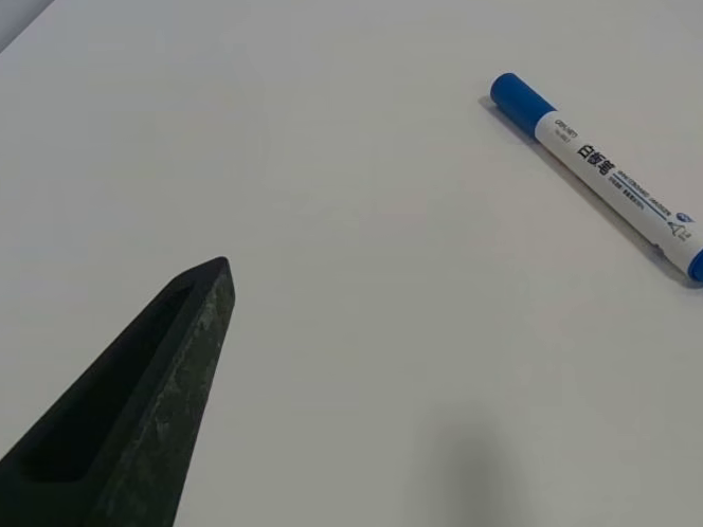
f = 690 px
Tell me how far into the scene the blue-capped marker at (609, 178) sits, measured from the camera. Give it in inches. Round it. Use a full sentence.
The distance between the lens and the blue-capped marker at (609, 178) is 10 in.
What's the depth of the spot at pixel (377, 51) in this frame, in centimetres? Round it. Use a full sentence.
The estimated depth of the spot at pixel (377, 51) from the camera is 38 cm.
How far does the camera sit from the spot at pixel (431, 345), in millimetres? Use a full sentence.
Seen from the camera, the spot at pixel (431, 345) lies at a depth of 223 mm.
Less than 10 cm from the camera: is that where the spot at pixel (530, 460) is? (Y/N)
N.
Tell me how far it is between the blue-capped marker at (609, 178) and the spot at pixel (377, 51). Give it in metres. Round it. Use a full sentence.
The blue-capped marker at (609, 178) and the spot at pixel (377, 51) are 0.17 m apart.
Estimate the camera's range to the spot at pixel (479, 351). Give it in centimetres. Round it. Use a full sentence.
From the lens, the spot at pixel (479, 351) is about 22 cm away.
